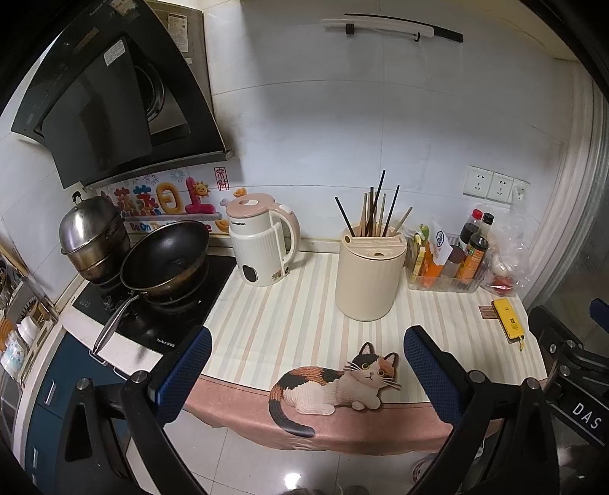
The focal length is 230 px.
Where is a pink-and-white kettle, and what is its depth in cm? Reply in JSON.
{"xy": [262, 244], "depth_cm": 59.3}
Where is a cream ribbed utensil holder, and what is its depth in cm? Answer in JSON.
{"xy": [368, 278], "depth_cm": 47.0}
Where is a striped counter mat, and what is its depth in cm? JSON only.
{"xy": [289, 312], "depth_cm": 60.3}
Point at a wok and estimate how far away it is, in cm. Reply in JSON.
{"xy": [163, 255], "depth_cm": 69.0}
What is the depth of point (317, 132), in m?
0.540
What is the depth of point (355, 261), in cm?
46.2
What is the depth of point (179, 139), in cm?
49.0
